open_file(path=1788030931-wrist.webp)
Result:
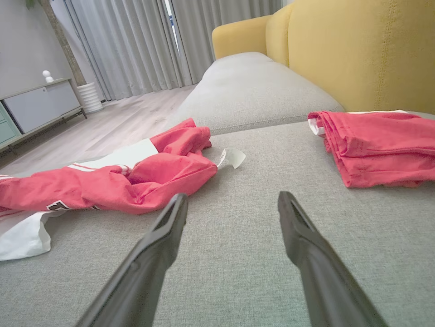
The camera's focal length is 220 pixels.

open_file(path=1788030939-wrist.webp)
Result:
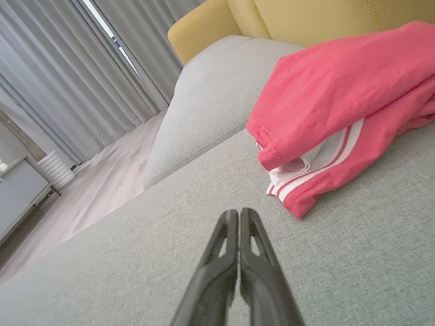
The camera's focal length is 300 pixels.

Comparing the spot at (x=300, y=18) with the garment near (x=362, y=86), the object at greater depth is the spot at (x=300, y=18).
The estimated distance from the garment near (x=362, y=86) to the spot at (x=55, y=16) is 3.93 metres.
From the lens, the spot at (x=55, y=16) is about 3.38 metres away.
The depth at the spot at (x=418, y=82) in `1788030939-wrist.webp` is 0.22 metres.
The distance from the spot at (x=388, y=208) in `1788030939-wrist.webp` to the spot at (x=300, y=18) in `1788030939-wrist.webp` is 0.84 metres.
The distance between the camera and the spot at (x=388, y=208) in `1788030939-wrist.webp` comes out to 0.19 metres.
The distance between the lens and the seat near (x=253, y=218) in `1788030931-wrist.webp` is 0.22 metres.
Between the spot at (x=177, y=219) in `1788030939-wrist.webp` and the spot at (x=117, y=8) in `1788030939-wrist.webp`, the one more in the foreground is the spot at (x=177, y=219) in `1788030939-wrist.webp`.
